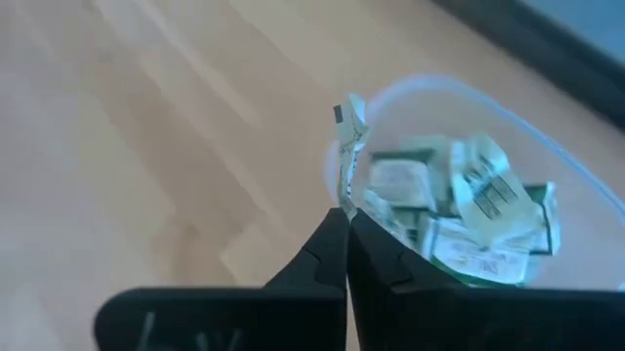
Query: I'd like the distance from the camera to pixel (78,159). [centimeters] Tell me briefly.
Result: It's about 27.4 cm away.
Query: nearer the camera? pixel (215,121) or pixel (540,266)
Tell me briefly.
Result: Pixel (540,266), by the look of it.
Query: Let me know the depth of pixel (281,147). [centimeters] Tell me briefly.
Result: 23.2 cm, roughly.
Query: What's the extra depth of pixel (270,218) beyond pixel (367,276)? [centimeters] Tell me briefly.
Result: About 15.0 cm.
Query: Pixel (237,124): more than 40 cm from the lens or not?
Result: No
